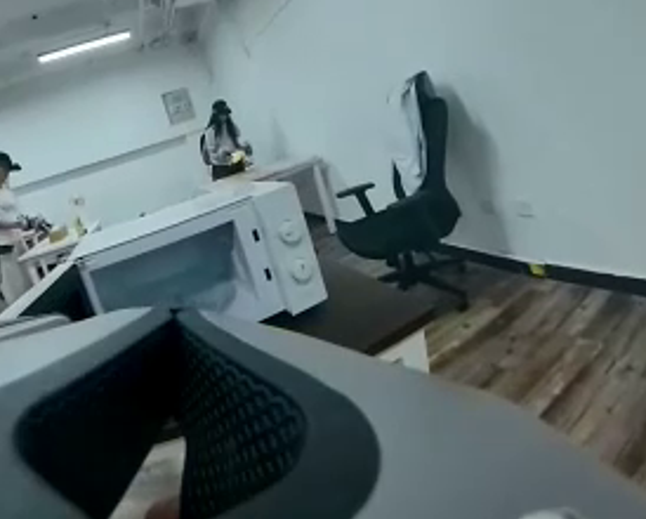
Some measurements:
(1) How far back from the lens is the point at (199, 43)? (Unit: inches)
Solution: Looking through the camera, the point at (199, 43) is about 192.8 in away.
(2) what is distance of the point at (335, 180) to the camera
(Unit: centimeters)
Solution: From where the picture was taken, the point at (335, 180) is about 342.6 cm away.
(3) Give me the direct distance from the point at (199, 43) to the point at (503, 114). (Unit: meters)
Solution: The point at (199, 43) and the point at (503, 114) are 5.078 m apart.
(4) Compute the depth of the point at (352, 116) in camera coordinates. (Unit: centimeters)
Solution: The camera is separated from the point at (352, 116) by 280.3 cm.
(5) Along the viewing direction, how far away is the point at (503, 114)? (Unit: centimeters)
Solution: Along the camera's viewing axis, the point at (503, 114) is 177.6 cm out.
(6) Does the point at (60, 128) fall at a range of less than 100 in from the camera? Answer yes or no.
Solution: no
